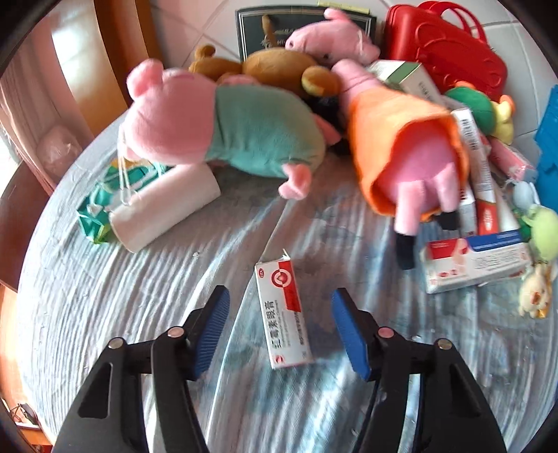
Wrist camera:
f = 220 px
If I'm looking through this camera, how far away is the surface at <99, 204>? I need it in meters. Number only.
0.168
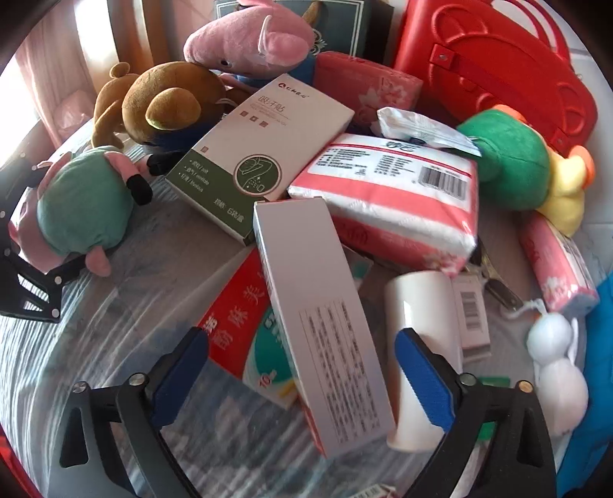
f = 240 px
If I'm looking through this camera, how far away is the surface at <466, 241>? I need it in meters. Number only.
0.097
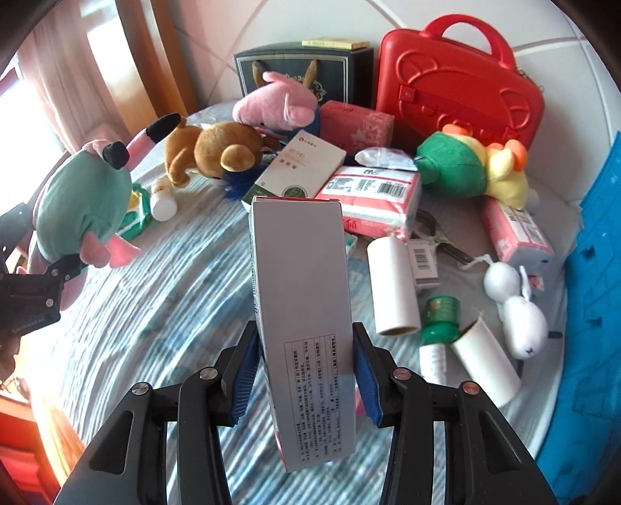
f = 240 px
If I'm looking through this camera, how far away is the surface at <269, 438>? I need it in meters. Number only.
0.194
